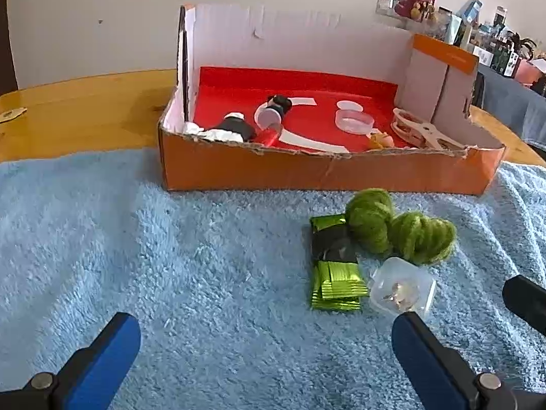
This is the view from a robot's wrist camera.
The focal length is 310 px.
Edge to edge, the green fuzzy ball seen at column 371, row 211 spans 1.0 in.
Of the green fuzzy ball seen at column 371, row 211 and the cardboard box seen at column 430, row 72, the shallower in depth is the green fuzzy ball.
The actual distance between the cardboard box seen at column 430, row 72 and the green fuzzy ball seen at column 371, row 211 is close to 10.0 in.
